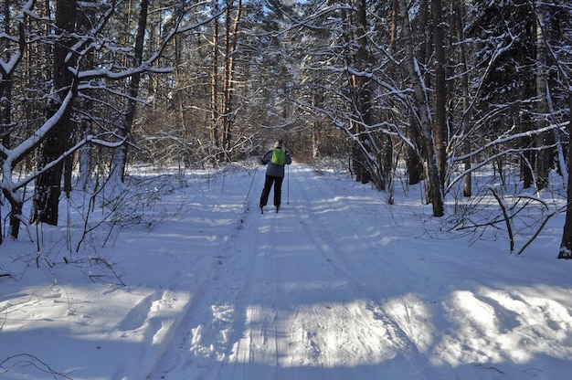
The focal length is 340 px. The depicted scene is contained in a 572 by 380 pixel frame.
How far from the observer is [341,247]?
18.9 feet

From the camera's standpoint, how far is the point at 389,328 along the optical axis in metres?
3.26

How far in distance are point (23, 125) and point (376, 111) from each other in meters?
12.2

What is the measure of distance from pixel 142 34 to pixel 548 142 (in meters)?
15.2

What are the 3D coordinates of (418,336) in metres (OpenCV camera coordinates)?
(1.20, 1.33, 3.12)

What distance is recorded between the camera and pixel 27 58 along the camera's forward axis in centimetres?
1156

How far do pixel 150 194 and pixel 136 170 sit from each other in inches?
384

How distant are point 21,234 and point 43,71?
24.6 feet

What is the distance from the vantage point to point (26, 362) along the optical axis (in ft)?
7.90

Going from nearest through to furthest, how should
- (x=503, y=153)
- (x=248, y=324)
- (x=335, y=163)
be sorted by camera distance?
(x=248, y=324)
(x=503, y=153)
(x=335, y=163)

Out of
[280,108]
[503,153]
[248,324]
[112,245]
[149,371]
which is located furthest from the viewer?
[280,108]

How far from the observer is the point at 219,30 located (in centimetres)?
2333

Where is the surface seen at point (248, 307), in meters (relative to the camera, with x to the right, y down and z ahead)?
(-0.40, 1.25, 3.68)

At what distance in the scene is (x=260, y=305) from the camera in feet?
12.3

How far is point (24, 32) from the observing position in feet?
13.9

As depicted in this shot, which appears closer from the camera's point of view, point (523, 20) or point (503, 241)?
point (503, 241)

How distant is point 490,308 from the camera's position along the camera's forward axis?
322 cm

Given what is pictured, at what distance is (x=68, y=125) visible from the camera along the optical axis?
5914mm

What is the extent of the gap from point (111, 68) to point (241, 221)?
396 centimetres

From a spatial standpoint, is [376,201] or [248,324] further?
[376,201]

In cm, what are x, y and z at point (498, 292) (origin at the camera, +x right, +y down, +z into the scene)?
(215, 104, 349)

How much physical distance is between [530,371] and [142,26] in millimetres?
13051
